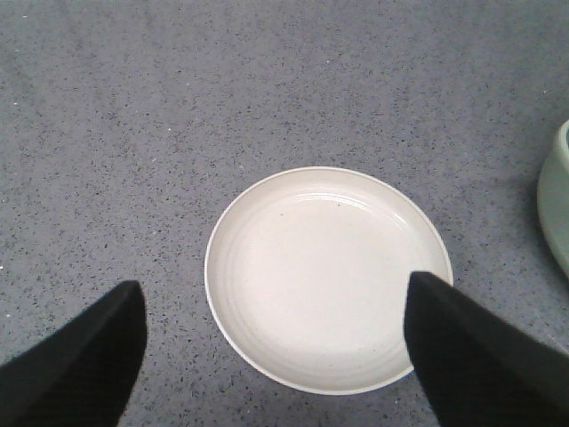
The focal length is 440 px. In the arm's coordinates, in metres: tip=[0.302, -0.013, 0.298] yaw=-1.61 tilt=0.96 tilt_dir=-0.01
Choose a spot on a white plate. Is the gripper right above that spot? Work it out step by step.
White plate: at (315, 251)
Where the gripper would land: (275, 419)
Gap right in the image ≈ 0.034 m
Gap up in the image ≈ 0.128 m
Image right, in the arm's axes = (cos(yaw), sin(yaw)) = (cos(-1.61), sin(-1.61)) = (-0.039, -0.999)
Image up, in the arm's axes = (-sin(yaw), cos(yaw)) = (0.999, -0.039)
Move = gap right · image right + gap up · image up = 0.034 · (-0.039, -0.999) + 0.128 · (0.999, -0.039) = (0.127, -0.039) m
Target = tip + move = (0.302, -0.013) + (0.127, -0.039) = (0.429, -0.052) m
Length of the move = √(0.127² + (-0.039)²) = 0.133 m
Lined up (within 0.02 m)? 0.133 ≥ 0.02, so no
